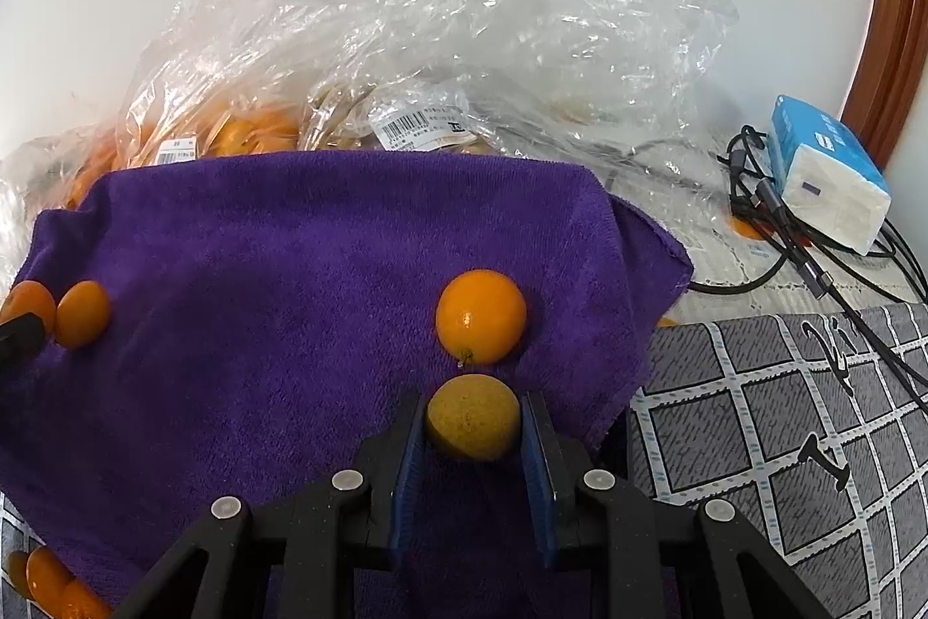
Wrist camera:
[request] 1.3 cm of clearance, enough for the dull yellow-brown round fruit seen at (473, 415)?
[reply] no
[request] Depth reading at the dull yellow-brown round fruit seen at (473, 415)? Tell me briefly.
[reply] The dull yellow-brown round fruit seen at (473, 415) appears at a camera distance of 10 cm.
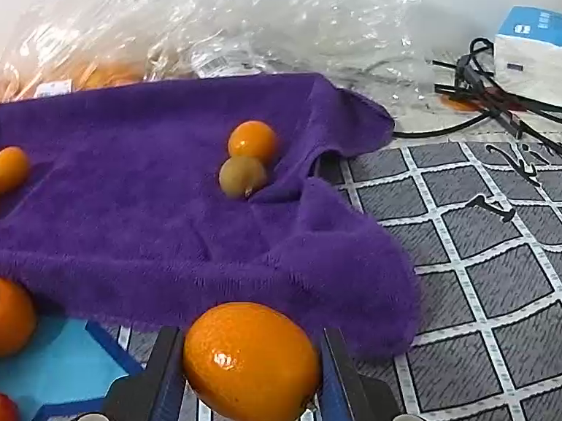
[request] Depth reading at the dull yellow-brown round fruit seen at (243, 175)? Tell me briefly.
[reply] The dull yellow-brown round fruit seen at (243, 175) appears at a camera distance of 26 cm.
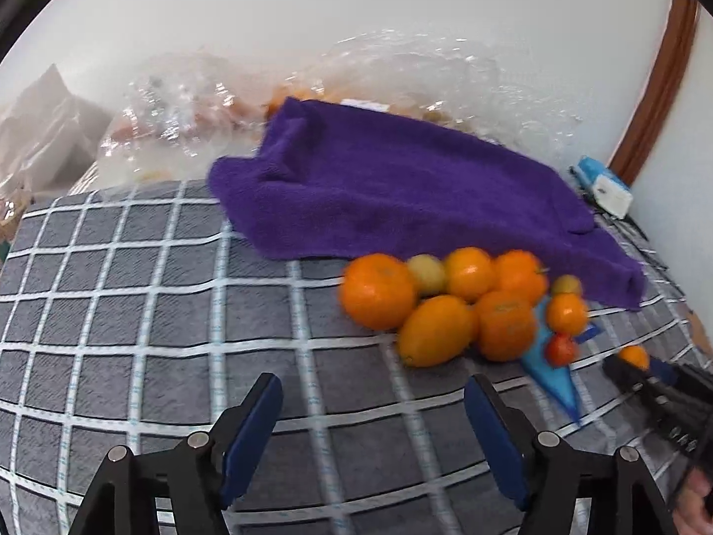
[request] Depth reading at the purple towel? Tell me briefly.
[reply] The purple towel appears at a camera distance of 24 cm.
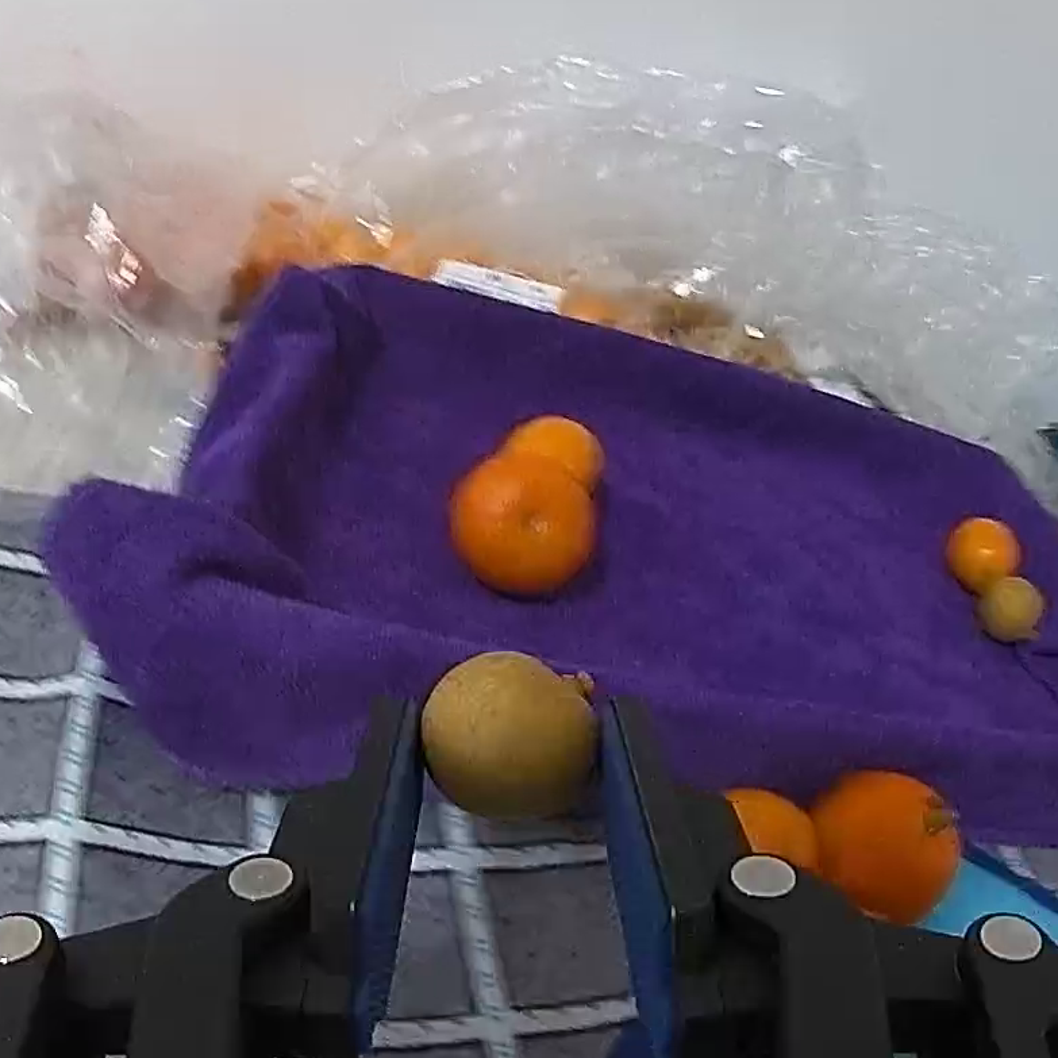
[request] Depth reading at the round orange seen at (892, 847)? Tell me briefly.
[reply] The round orange seen at (892, 847) appears at a camera distance of 16 cm.
